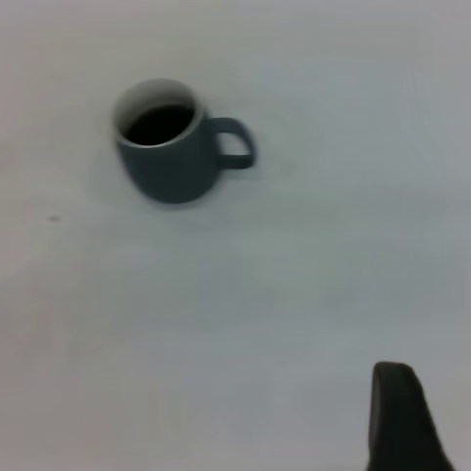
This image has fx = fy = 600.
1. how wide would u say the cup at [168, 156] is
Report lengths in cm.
9.0 cm wide.
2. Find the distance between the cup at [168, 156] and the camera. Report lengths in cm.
About 50.9 cm.
